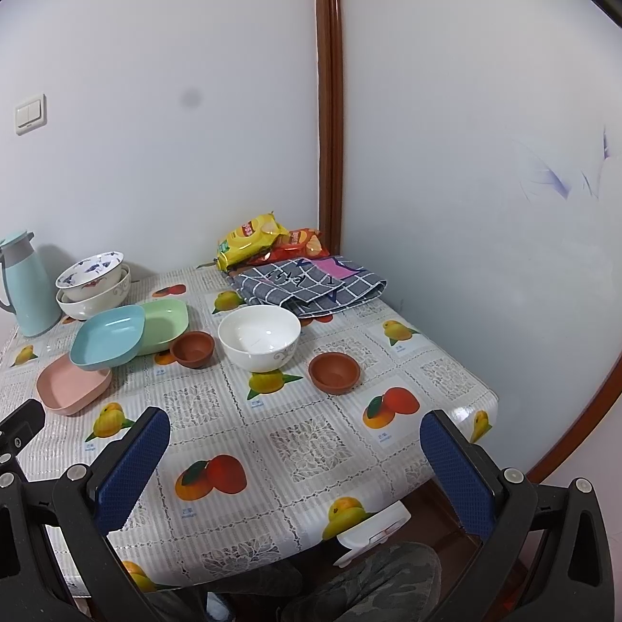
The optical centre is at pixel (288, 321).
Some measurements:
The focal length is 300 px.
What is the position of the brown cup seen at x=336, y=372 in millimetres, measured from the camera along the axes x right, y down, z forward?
(59, 67, 423)
